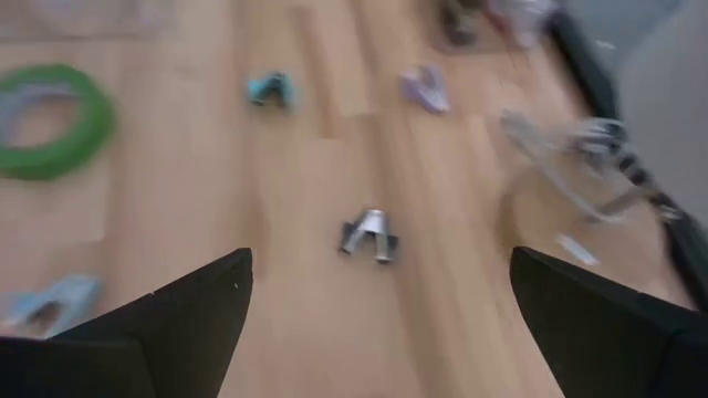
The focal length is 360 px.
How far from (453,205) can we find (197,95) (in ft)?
0.972

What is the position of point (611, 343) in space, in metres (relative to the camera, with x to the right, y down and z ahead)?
(0.052, 0.028, 0.070)

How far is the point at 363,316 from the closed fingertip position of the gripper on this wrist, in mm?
216

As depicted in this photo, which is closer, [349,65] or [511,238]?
[511,238]

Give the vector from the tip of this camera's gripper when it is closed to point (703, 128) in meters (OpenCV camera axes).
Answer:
(0.147, -0.051, 0.050)

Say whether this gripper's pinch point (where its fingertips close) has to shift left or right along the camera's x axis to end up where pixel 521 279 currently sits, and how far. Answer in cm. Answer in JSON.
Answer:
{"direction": "right", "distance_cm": 3.7}

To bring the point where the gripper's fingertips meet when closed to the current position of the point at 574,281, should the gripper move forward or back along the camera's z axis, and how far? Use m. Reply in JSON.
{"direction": "back", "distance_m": 0.029}

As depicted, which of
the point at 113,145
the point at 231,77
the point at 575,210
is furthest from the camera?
the point at 231,77

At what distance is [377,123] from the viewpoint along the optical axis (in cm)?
39.1

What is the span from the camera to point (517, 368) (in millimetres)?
301

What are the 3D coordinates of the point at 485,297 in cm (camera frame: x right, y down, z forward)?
(12.1, 8.8, 32.4)

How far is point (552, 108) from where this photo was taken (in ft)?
1.370

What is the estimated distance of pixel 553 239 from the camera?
12.48 inches

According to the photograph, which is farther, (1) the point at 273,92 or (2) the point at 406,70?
(2) the point at 406,70

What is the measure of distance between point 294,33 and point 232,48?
3.00 inches

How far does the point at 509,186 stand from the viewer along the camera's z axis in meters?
0.369

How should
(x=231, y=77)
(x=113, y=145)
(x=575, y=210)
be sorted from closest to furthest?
(x=575, y=210) → (x=113, y=145) → (x=231, y=77)

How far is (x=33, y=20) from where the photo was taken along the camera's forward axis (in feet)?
1.358

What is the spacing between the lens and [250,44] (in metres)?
0.425

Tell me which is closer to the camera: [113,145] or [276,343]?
[276,343]

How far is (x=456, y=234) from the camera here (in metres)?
0.346

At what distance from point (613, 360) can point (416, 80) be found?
0.370 m

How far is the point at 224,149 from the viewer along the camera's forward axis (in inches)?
14.38

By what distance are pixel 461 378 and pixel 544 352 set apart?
0.772 ft

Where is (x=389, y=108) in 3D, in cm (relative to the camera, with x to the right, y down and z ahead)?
(4.3, -10.3, 40.1)

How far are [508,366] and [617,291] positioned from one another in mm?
268
